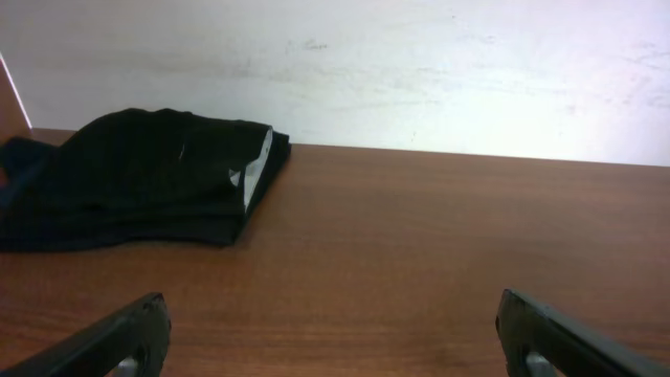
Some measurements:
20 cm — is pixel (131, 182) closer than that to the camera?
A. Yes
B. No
B. No
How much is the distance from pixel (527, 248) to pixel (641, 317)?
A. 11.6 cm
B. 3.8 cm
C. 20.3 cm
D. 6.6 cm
A. 11.6 cm
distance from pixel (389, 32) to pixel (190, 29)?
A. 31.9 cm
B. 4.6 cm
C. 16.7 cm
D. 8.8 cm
A. 31.9 cm
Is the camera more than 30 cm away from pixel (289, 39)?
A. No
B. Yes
B. Yes
